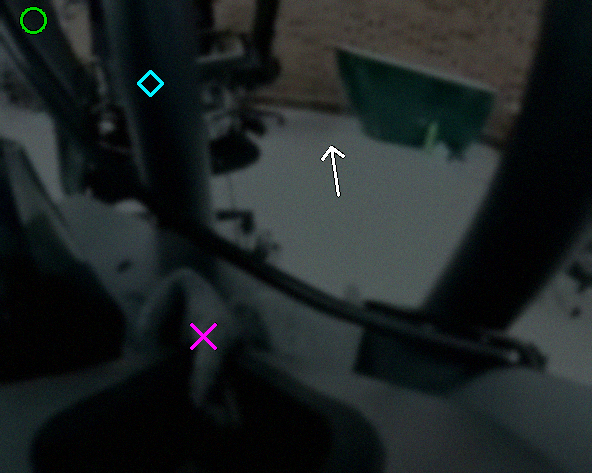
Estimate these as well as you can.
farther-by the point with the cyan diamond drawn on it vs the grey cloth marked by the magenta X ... 2.1 cm
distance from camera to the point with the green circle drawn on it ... 31.2 cm
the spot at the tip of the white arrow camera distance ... 198.1 cm
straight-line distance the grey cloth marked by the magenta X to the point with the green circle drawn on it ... 77.3 cm
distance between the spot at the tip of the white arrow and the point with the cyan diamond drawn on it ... 197.7 cm
